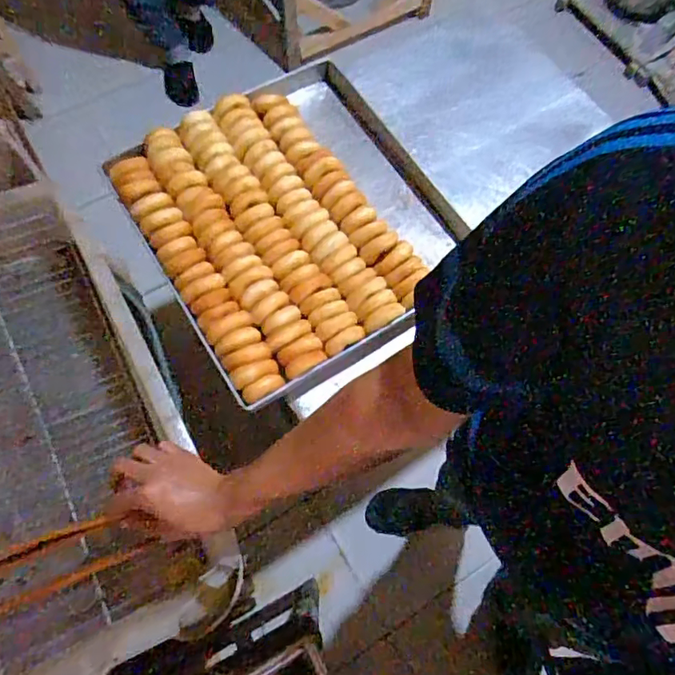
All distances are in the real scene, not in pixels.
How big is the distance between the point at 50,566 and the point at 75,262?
0.45m

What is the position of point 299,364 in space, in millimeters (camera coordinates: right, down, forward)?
(-57, 40, 801)

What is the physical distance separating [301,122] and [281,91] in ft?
0.35

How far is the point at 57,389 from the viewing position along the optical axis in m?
0.81

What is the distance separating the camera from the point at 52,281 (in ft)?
2.74

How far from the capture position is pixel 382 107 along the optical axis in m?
1.03

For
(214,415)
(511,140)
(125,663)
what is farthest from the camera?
(511,140)

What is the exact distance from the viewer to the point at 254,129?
3.091ft

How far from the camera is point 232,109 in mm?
954

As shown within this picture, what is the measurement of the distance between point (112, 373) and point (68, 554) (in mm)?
285

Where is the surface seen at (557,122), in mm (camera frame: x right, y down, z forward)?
(420, -410, 1015)

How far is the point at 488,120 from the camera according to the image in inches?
41.00

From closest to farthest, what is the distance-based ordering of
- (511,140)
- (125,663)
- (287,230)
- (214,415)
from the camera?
(125,663)
(214,415)
(287,230)
(511,140)

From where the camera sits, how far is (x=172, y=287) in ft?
2.74

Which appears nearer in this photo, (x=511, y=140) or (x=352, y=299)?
(x=352, y=299)

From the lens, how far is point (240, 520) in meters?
0.63

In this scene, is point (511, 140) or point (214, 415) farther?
point (511, 140)

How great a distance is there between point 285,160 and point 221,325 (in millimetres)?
316

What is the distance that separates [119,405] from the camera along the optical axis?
0.82 meters

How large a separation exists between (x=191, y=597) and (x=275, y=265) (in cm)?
48.4

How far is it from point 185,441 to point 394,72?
0.80 metres

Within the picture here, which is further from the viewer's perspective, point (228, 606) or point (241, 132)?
point (241, 132)

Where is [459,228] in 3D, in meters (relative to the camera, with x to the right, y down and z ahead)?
(0.213, -0.191, 0.929)
